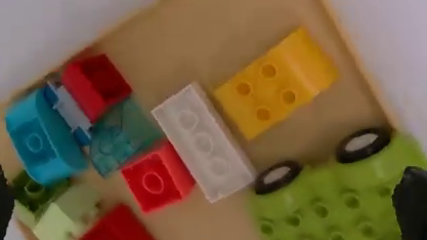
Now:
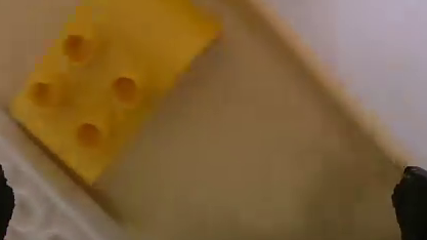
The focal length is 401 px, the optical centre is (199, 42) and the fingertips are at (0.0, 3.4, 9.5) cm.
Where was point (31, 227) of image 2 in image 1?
[205, 153]
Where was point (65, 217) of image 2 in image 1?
[226, 153]
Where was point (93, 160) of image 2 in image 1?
[260, 126]
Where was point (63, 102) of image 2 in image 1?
[254, 95]
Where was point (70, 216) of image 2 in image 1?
[230, 153]
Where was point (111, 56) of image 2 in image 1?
[285, 79]
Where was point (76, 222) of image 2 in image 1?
[232, 156]
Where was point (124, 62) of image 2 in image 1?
[291, 83]
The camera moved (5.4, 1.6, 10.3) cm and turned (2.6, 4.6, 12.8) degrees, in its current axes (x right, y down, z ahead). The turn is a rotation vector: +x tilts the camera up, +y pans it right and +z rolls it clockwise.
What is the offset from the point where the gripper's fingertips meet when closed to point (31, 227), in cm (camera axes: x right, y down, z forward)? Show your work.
In image 1: (205, 153)
Lens distortion: small
Without the rotation = (205, 153) rotated by (-2.6, -4.6, -12.8) degrees = (200, 172)
Shift in x = 200 − 31 = 169 px
Pixels from centre = 200 − 199 = 1 px
Depth = (focal length × move right − pixels from centre × move ahead) / shift = (401 × 5.4 − 1 × 10.3) / 169 = (2165.4 − 10.3) / 169 = 2155.1 / 169 = 12.8 cm
Right of the camera = (x − centre x) × depth / focal length = (31 − 199) × 12.8 / 401 = -5.4 cm
Down from the camera = (y − centre y) × depth / focal length = (227 − 42) × 12.8 / 401 = 5.9 cm
Offset = (right, down, depth) − fingertips = (-5.4, 5.9, 12.8) − (0.0, 3.4, 9.5) = (-5.4, 2.5, 3.3) cm
Between the fingers? no
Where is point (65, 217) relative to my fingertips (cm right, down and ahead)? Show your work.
In image 1: (226, 153)
Lens distortion: small
Without the rotation = (226, 153) rotated by (-2.6, -4.6, -12.8) degrees = (220, 167)
Shift in x = 220 − 65 = 155 px
Pixels from centre = 220 − 199 = 21 px
Depth = (focal length × move right − pixels from centre × move ahead) / shift = (401 × 5.4 − 21 × 10.3) / 155 = (2165.4 − 216.3) / 155 = 1949.1 / 155 = 12.6 cm
Right of the camera = (x − centre x) × depth / focal length = (65 − 199) × 12.6 / 401 = -4.2 cm
Down from the camera = (y − centre y) × depth / focal length = (217 − 42) × 12.6 / 401 = 5.5 cm
Offset = (right, down, depth) − fingertips = (-4.2, 5.5, 12.6) − (0.0, 3.4, 9.5) = (-4.2, 2.1, 3.1) cm
Between the fingers? no
